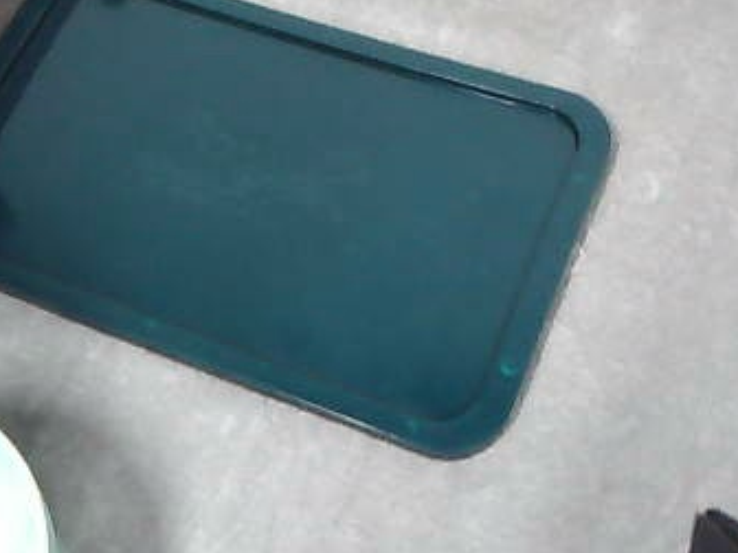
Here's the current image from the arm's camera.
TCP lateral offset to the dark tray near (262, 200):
2.6 cm to the left
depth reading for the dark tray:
40.8 cm
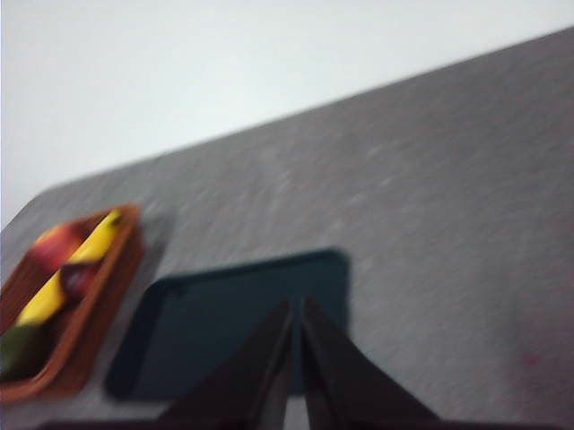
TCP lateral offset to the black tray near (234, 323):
6.4 cm to the left
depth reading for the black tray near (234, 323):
43.4 cm
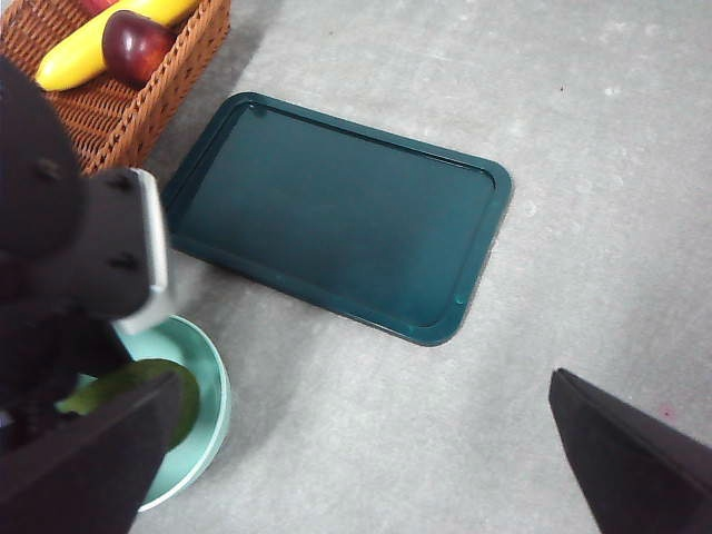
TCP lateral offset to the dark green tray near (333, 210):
2.6 cm to the left
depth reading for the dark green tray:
41.1 cm
